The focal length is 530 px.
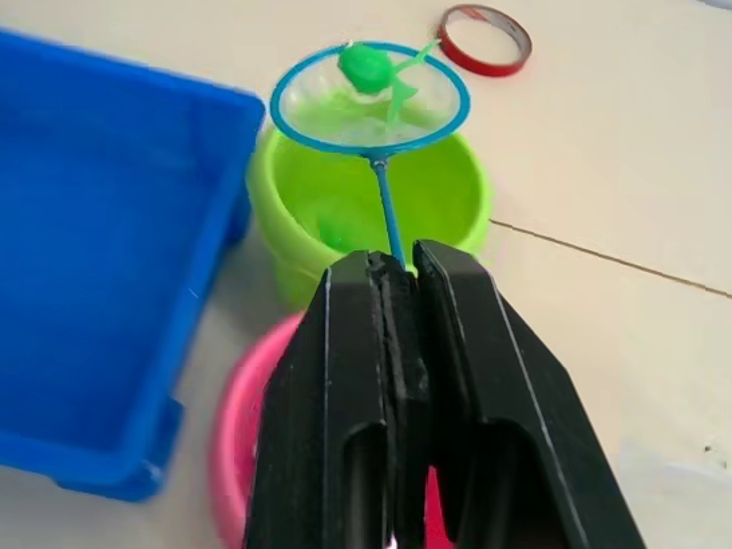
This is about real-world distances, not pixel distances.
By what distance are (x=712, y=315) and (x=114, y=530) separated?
39.0cm

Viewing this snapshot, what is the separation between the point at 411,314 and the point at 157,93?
10.61 inches

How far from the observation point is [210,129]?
299mm

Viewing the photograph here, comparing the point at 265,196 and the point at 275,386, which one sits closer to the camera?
the point at 275,386

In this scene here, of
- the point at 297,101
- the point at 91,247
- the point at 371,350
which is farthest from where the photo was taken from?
the point at 91,247

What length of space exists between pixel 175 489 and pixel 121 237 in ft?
0.47

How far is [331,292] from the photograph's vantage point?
71 millimetres

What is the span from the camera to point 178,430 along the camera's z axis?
0.25m

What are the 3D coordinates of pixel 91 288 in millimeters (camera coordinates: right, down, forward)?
(-149, 8, 282)

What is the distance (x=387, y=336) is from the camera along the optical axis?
66 millimetres

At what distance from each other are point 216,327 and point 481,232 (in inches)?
5.77

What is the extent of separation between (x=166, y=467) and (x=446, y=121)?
0.20m

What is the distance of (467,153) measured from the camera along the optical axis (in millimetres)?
272

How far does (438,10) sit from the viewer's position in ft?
1.64

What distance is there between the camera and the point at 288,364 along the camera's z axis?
64mm

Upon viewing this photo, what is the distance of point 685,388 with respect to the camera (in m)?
0.34

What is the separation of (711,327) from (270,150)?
12.69 inches

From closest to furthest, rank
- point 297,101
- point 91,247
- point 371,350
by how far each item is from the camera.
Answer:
1. point 371,350
2. point 297,101
3. point 91,247

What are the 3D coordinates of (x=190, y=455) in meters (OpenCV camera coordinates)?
(-0.083, 0.086, 0.250)

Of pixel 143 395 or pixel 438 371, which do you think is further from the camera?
pixel 143 395

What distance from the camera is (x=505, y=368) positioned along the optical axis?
0.201 feet

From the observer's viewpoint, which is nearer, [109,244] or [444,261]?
[444,261]

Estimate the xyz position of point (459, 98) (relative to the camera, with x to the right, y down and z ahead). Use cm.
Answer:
(4.0, -7.5, 22.2)
